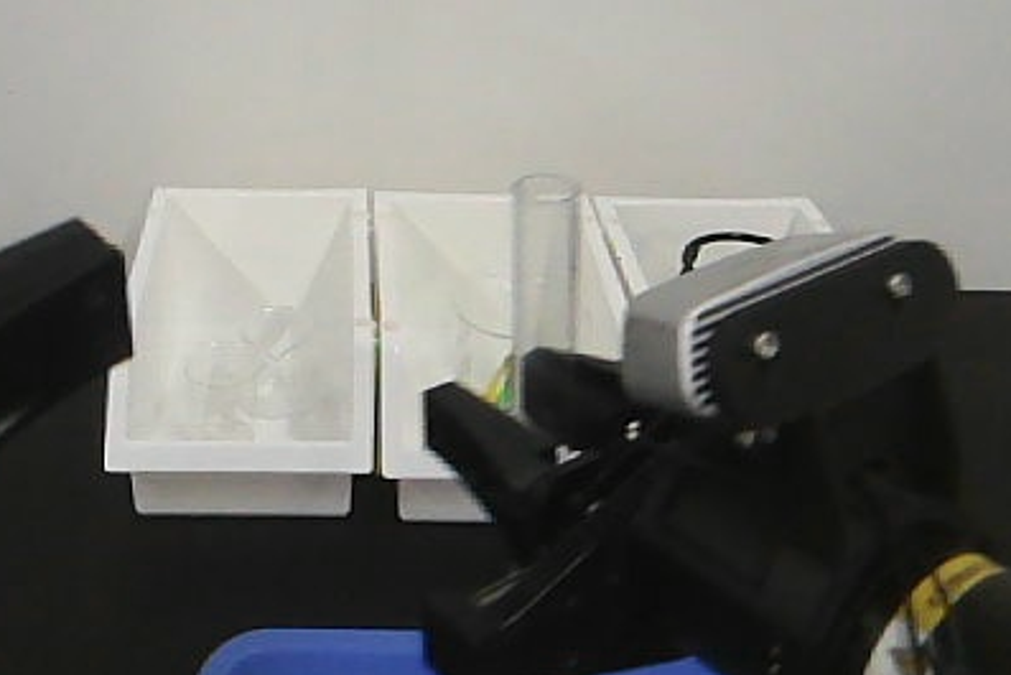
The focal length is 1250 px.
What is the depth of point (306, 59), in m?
0.926
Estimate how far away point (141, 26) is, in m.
0.914
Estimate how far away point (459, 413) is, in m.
0.338
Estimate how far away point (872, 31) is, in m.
0.919
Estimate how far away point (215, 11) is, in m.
0.908
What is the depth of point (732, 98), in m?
0.933
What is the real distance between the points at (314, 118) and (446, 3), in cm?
13.2
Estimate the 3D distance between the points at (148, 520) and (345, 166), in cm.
31.7
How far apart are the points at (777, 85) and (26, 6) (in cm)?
55.5
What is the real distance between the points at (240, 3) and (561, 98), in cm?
24.7
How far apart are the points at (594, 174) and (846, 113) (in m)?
0.193
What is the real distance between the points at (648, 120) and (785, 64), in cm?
10.7
